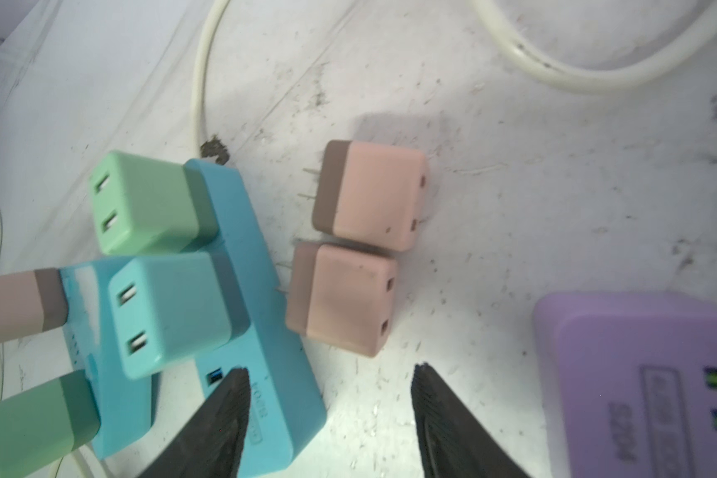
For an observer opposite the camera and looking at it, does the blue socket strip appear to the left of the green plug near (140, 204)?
yes
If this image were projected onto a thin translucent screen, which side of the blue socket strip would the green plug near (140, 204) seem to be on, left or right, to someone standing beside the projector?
left
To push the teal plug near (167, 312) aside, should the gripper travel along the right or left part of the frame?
left
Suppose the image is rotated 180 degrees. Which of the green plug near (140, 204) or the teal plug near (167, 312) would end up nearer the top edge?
the teal plug
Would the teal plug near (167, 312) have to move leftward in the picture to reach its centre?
no
